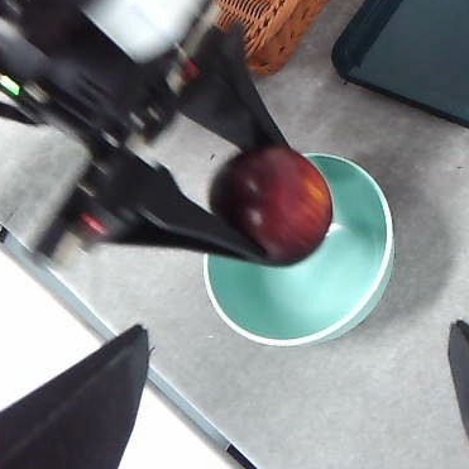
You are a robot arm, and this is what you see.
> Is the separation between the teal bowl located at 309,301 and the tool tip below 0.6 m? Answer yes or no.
yes
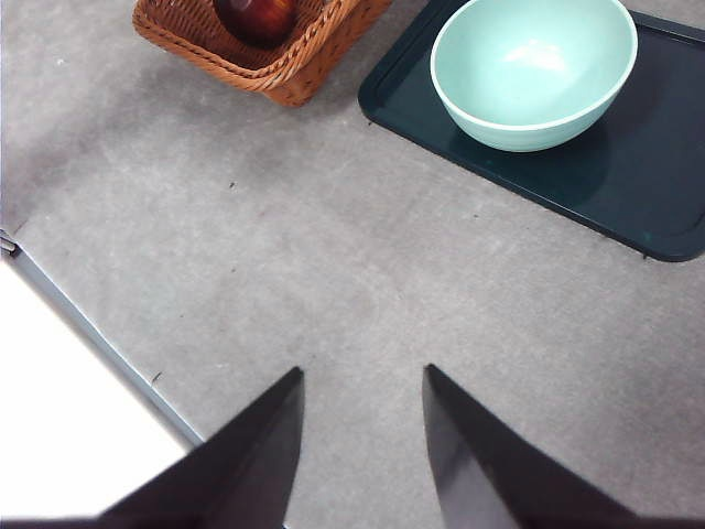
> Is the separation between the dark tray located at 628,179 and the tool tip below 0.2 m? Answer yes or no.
no
